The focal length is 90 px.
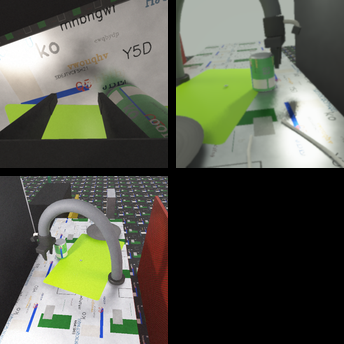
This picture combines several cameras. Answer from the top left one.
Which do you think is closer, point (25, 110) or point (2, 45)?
point (2, 45)

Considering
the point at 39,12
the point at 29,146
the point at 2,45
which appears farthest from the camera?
the point at 39,12

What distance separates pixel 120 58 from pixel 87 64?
5.6 centimetres

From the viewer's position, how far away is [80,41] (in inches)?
5.52

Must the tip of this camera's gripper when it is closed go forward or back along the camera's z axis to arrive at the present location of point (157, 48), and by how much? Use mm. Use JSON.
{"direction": "forward", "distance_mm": 25}

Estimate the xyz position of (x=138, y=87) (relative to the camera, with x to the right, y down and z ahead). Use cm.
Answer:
(10.3, 0.6, 17.0)

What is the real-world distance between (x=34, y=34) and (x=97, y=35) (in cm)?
9.5

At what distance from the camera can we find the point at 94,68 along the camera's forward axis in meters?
0.156

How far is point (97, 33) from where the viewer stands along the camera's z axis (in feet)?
0.448

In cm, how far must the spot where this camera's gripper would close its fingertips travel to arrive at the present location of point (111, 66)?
8.1

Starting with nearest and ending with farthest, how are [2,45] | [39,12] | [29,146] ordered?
1. [29,146]
2. [2,45]
3. [39,12]

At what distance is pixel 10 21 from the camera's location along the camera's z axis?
543mm

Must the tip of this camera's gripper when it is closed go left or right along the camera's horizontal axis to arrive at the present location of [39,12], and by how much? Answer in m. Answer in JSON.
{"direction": "left", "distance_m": 0.263}

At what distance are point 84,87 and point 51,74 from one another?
0.206ft

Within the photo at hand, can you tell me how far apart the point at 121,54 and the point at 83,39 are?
65 mm

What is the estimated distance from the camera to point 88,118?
0.638 ft

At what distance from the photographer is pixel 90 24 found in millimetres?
133

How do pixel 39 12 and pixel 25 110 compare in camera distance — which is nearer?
pixel 25 110

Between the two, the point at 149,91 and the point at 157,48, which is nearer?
the point at 157,48

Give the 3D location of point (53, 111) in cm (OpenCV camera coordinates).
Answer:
(-6.2, 5.7, 18.7)

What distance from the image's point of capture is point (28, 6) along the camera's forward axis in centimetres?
45.7

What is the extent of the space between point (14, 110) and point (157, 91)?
0.933ft

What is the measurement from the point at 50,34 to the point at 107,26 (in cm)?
8.6

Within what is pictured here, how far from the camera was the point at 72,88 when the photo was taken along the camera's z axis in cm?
16.9

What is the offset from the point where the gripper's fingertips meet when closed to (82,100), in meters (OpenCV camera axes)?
(0.005, 0.014, 0.057)

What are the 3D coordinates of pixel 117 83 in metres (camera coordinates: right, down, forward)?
(0.061, -0.001, 0.167)

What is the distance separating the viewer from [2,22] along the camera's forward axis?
1.715ft
